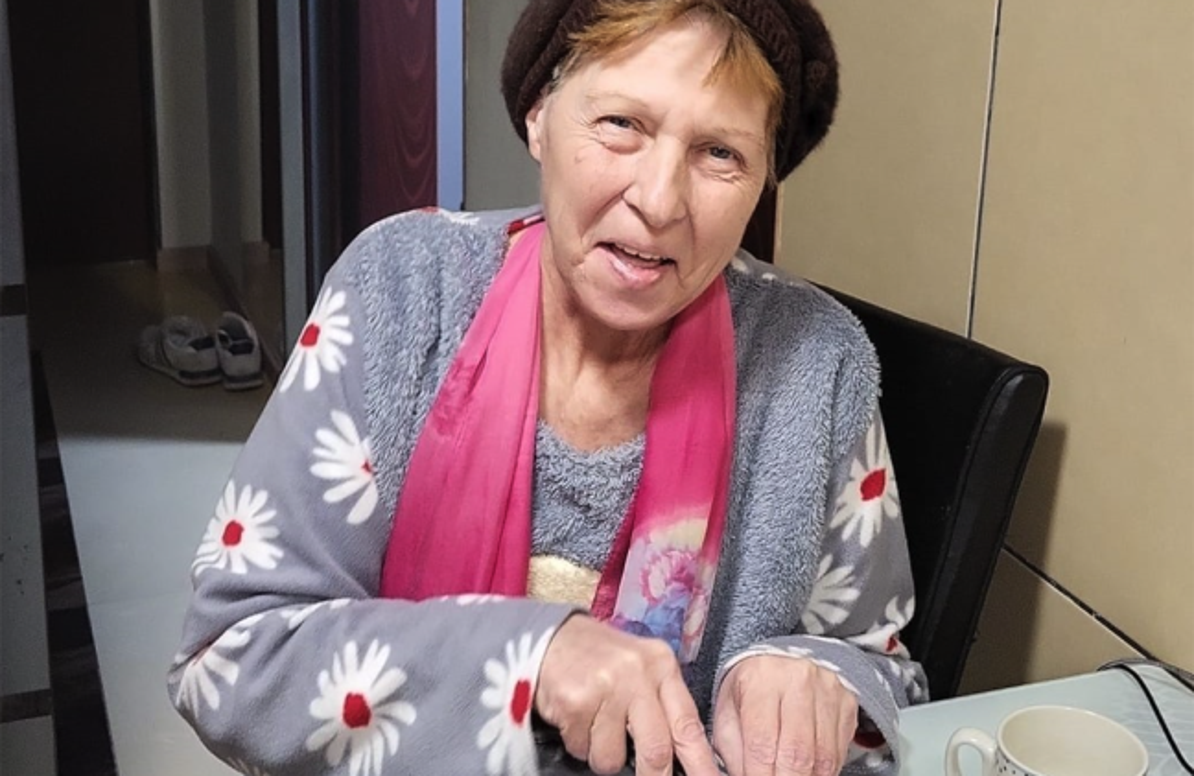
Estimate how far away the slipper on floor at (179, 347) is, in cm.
347.7
